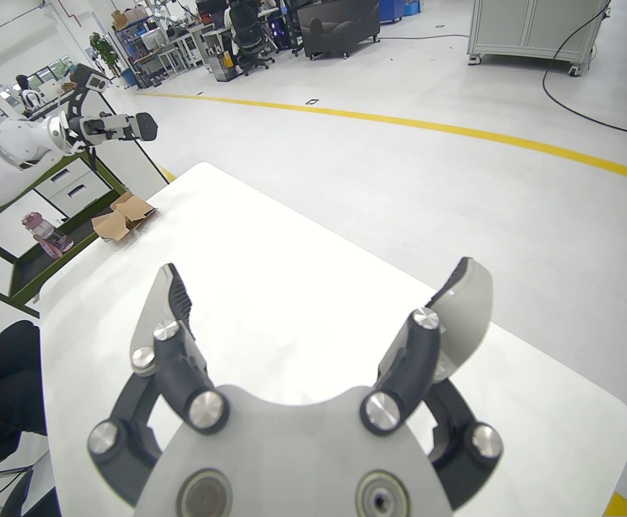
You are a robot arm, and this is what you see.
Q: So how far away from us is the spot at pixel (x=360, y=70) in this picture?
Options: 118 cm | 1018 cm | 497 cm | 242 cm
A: 242 cm
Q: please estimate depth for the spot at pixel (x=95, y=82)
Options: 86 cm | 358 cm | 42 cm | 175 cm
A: 42 cm
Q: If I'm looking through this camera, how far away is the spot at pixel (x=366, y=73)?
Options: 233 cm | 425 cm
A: 233 cm
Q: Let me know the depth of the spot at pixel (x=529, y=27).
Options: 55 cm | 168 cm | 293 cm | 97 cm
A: 168 cm
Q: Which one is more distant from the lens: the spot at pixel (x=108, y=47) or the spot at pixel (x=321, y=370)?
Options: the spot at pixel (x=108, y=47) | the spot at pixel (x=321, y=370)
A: the spot at pixel (x=108, y=47)
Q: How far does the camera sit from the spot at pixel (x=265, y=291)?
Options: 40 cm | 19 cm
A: 40 cm
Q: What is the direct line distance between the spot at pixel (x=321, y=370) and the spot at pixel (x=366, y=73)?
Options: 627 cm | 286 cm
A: 286 cm
